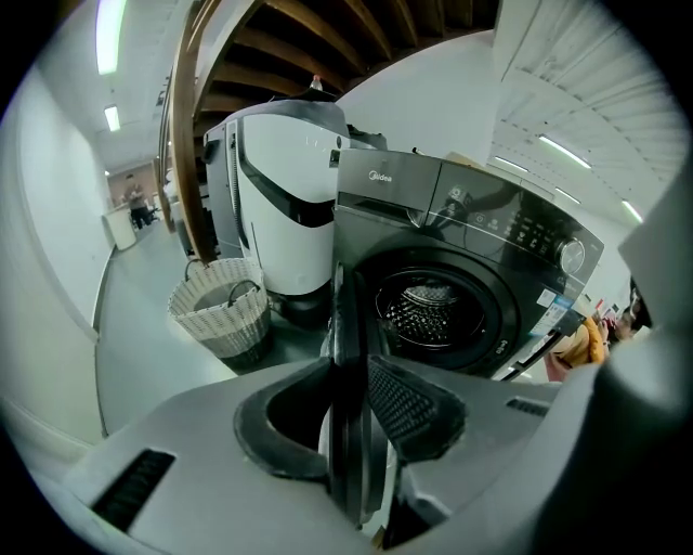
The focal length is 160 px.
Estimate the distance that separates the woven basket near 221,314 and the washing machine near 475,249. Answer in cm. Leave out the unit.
71.7
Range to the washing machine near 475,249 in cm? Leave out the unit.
24.5
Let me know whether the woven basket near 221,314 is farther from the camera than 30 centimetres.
Yes.
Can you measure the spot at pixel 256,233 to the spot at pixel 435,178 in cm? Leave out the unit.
66.0
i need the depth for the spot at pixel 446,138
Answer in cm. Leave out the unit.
106.3
